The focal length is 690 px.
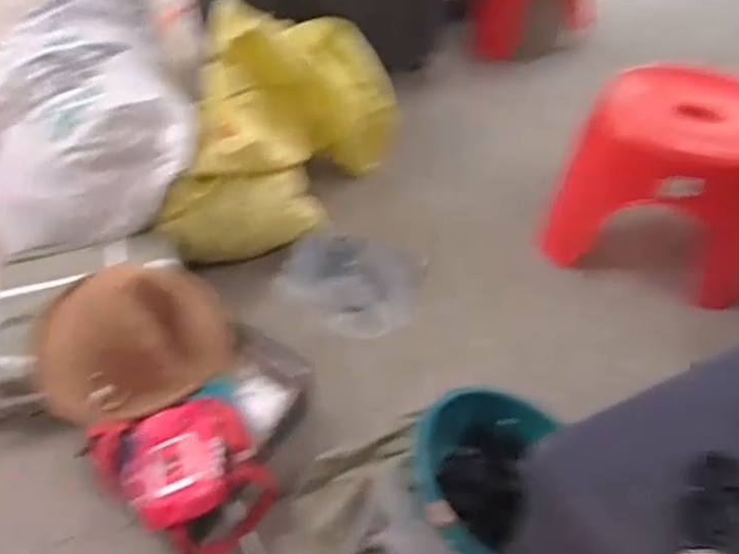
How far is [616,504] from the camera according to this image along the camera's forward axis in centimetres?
50.0

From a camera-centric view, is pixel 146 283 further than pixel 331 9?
No

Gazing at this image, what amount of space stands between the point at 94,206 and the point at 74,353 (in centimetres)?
28.1

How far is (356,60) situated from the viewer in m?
1.300

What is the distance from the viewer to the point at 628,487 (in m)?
0.504

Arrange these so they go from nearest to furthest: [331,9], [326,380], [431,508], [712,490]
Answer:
[712,490] → [431,508] → [326,380] → [331,9]

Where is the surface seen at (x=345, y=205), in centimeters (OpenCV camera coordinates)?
(-5.0, -13.7, 133.6)

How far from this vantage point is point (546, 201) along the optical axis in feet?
4.127

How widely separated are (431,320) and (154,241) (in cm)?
47.9

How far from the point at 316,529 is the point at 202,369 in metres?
0.274

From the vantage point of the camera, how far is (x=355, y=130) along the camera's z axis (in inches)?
51.39

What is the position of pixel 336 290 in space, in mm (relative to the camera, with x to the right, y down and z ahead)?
(-58, 22, 1186)

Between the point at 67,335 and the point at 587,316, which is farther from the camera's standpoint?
the point at 587,316

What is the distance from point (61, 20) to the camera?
1.292m

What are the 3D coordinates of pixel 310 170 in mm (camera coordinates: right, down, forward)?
(-117, -209, 1351)

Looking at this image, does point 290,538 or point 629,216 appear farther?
point 629,216

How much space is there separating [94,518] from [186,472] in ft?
0.685

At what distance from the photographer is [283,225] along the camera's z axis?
4.136 feet

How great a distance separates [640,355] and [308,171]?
0.656m

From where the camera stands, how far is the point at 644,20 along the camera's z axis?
6.592ft

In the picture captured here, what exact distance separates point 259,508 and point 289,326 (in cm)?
32.1

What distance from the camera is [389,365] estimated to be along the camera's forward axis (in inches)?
45.08

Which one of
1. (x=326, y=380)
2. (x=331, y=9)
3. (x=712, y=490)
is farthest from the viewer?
(x=331, y=9)
